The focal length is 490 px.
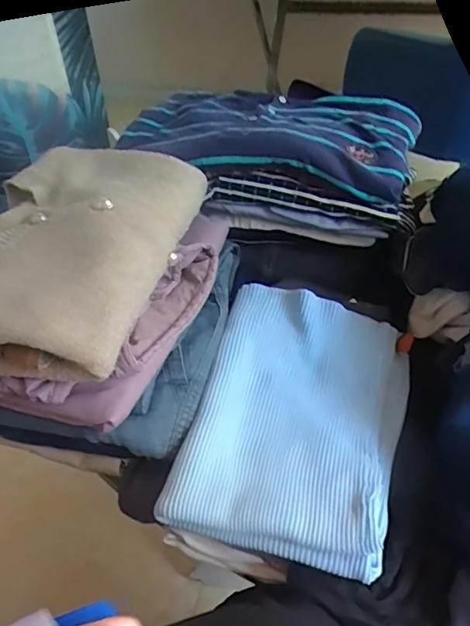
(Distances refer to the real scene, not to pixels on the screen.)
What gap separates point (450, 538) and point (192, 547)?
20.1cm

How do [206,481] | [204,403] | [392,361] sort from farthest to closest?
[392,361]
[204,403]
[206,481]

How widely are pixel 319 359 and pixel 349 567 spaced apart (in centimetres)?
20.2

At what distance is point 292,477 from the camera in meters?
0.395

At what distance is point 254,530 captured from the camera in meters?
0.359

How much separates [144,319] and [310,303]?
18.3cm

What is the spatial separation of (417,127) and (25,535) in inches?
41.89

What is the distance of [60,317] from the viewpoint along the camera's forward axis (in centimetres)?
34.3

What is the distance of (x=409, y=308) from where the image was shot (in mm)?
574

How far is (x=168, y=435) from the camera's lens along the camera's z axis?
0.410 meters

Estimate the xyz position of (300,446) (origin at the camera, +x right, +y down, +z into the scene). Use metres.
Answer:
(0.056, 0.114, 0.418)

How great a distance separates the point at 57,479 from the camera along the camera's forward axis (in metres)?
1.095

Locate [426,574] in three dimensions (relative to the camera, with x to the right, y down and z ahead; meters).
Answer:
(0.143, 0.196, 0.367)

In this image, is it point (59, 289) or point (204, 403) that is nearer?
point (59, 289)

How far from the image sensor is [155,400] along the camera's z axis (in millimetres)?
419

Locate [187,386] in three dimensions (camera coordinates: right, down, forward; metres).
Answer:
(-0.042, 0.065, 0.433)

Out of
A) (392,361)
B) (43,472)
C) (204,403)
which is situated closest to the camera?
(204,403)

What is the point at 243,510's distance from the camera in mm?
366

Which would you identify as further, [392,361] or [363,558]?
[392,361]

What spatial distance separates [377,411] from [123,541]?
2.721ft

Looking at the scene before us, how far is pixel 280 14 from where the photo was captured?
2.061 m

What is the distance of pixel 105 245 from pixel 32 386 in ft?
0.404

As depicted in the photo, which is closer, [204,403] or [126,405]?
[126,405]
